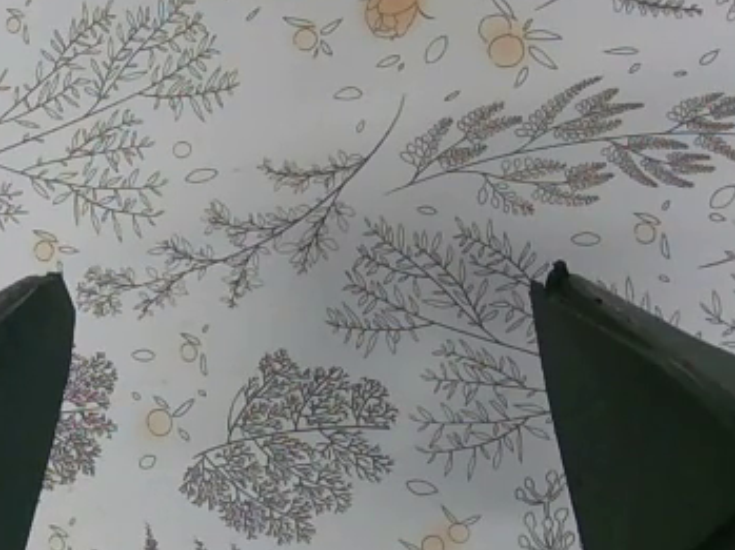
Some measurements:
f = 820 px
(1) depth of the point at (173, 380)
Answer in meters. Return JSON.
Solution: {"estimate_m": 0.269}
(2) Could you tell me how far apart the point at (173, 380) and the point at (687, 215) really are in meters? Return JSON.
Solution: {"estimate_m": 0.165}
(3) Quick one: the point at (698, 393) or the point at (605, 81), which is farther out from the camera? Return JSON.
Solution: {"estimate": "point at (605, 81)"}
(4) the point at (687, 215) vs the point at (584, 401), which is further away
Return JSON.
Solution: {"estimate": "point at (687, 215)"}
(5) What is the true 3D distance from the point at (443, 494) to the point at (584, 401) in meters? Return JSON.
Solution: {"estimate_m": 0.134}
